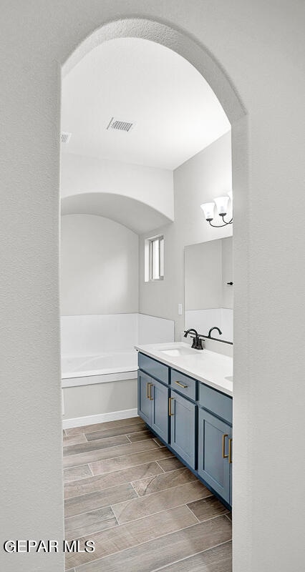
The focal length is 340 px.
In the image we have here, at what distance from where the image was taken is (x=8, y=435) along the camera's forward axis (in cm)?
93

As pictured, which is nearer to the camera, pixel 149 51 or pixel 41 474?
pixel 41 474

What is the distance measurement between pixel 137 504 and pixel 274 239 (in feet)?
6.43

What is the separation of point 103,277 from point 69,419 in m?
1.97

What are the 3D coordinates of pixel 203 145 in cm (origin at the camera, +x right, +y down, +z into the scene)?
(48, -132, 318)

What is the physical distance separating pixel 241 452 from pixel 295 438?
252mm

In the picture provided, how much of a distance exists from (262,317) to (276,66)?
1.02 m

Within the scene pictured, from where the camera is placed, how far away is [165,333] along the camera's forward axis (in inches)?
159

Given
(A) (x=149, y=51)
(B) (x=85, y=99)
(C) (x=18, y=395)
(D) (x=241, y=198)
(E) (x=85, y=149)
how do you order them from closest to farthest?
1. (C) (x=18, y=395)
2. (D) (x=241, y=198)
3. (A) (x=149, y=51)
4. (B) (x=85, y=99)
5. (E) (x=85, y=149)

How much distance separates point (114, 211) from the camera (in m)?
4.33

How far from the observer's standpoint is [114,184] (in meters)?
3.59

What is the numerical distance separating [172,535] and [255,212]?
1.87 metres

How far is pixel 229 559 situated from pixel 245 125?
2.11 meters

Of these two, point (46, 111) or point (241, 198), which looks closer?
point (46, 111)

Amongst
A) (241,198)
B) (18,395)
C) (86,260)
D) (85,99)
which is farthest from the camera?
(86,260)

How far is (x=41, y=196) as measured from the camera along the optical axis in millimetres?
965

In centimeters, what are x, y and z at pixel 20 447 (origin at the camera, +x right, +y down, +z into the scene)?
(-37, 45, 94)

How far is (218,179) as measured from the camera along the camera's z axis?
9.86 ft

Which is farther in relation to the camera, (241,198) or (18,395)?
(241,198)

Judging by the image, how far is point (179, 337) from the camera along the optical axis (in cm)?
369

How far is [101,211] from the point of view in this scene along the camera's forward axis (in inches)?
174

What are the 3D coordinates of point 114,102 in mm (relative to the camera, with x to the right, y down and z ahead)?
(-279, -1336, 2469)

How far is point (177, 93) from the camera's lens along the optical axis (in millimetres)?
2357
